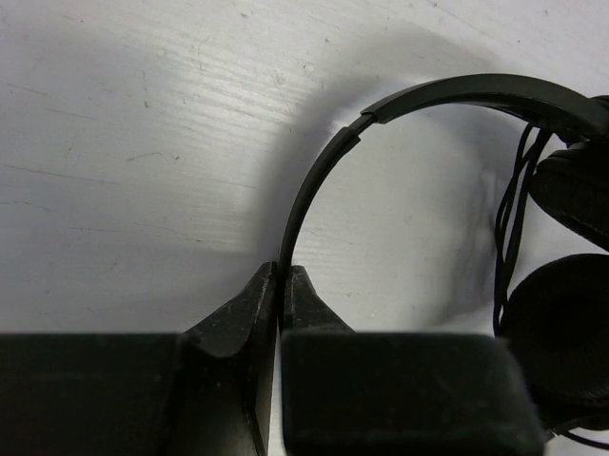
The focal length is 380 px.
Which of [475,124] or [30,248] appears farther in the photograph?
[475,124]

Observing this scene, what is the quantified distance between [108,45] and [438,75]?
0.409 ft

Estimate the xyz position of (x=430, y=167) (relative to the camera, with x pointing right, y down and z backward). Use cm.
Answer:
(6.0, -2.9, -16.9)

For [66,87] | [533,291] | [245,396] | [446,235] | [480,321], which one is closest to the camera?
[245,396]

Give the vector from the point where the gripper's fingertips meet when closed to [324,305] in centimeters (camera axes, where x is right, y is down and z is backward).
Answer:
(1.2, 0.3, 4.9)

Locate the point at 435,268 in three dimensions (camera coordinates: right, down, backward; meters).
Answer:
(0.070, 0.019, -0.189)

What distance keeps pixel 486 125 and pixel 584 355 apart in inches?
4.21

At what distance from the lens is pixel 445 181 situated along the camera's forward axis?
0.175m

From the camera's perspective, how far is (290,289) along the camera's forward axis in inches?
4.48

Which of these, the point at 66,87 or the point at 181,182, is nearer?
the point at 66,87

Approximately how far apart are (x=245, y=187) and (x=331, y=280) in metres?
0.058

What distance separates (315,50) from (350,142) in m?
0.039

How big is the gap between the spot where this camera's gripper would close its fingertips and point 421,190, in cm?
7.5

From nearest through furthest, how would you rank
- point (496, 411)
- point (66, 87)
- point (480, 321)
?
1. point (496, 411)
2. point (66, 87)
3. point (480, 321)

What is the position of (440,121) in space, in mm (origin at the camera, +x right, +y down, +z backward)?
(63, -49, -164)

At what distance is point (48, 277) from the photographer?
4.73 inches

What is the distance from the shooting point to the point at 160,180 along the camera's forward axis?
0.411ft

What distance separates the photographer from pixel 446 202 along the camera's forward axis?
17.9 cm

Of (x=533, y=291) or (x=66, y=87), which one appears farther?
(x=533, y=291)

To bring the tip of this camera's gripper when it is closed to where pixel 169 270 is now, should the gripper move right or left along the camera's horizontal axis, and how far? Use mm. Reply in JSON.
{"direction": "left", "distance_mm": 41}

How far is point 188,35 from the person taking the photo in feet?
0.380

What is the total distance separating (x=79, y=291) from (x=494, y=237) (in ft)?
0.642

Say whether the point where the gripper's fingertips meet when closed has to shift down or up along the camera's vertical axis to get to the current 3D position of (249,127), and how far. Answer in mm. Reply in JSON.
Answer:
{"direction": "up", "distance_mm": 53}

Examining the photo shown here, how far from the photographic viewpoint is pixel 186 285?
14.0cm

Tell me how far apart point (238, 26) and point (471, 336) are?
121 millimetres

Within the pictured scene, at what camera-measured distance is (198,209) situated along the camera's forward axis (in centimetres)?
13.3

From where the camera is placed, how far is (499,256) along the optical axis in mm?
198
